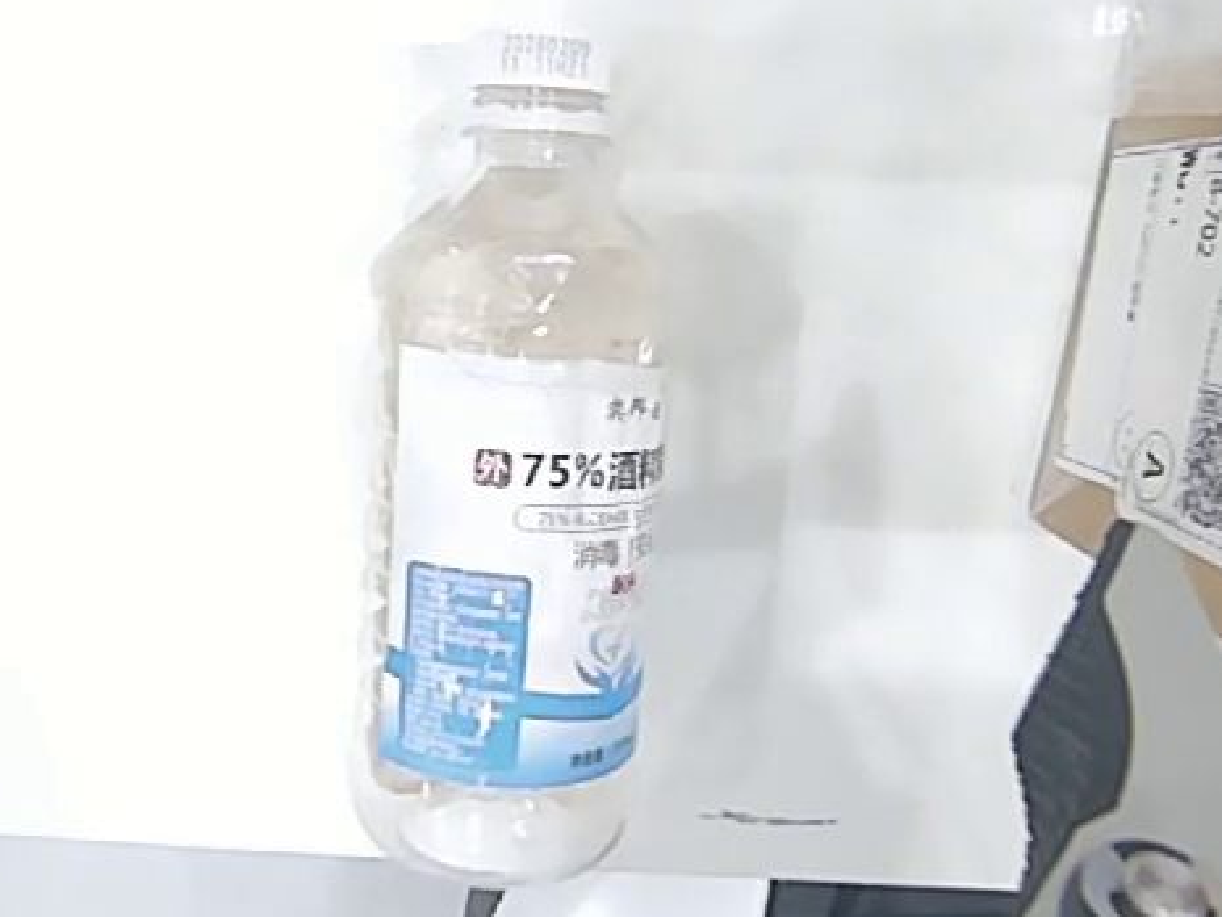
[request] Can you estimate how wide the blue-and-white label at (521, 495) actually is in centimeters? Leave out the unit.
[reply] 5.0
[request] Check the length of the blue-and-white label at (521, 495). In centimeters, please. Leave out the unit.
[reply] 8.7
